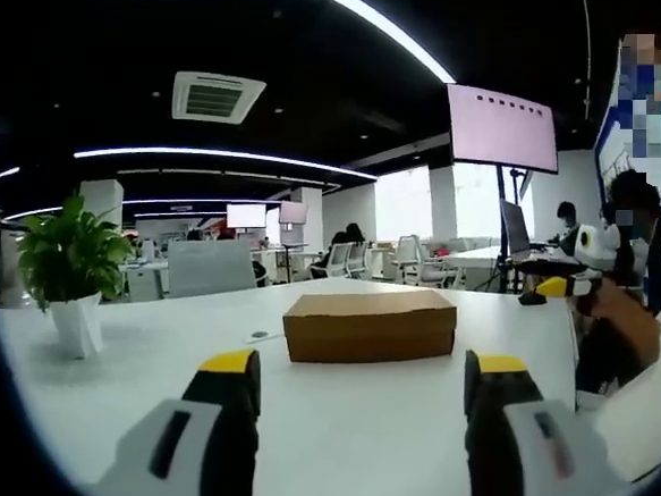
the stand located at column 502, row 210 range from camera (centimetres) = 76.6
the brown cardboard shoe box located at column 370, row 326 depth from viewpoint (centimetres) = 37.4
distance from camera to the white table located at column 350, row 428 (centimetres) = 22.3
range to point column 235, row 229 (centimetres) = 355.4
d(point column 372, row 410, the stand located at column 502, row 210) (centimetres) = 89.2
